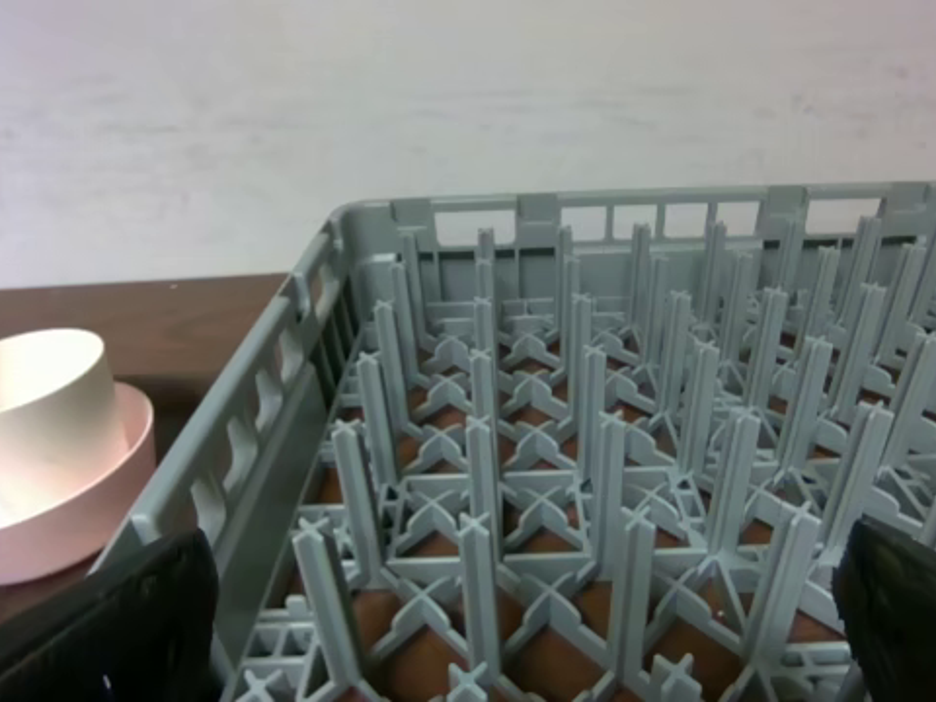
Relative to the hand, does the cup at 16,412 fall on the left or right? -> left
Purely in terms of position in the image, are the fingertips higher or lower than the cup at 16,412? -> lower
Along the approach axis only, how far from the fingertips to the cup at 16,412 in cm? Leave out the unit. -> 16.4
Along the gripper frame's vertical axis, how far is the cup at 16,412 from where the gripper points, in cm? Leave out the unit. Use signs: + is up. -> -6.8
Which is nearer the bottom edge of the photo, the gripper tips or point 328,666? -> point 328,666
